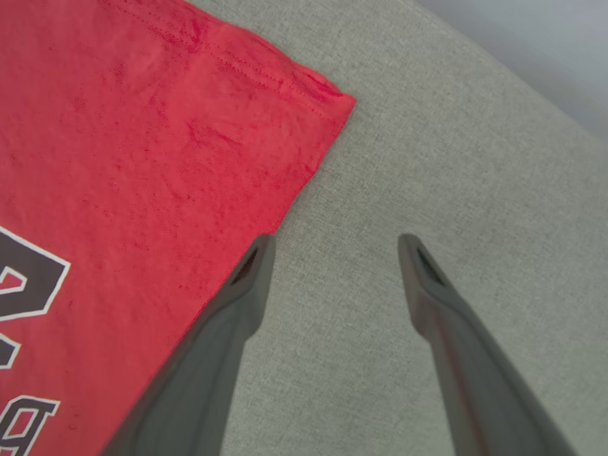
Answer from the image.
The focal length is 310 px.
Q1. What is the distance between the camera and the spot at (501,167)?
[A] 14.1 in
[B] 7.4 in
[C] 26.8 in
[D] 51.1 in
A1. B

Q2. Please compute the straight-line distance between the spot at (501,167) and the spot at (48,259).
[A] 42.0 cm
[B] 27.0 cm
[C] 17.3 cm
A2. B

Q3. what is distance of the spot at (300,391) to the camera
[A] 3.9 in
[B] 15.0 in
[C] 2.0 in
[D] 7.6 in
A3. D

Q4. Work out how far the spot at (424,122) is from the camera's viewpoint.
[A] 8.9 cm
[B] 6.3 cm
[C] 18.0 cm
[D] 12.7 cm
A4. C

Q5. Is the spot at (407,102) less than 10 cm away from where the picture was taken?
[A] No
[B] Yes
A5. A

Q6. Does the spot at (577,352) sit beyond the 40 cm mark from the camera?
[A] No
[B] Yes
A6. A

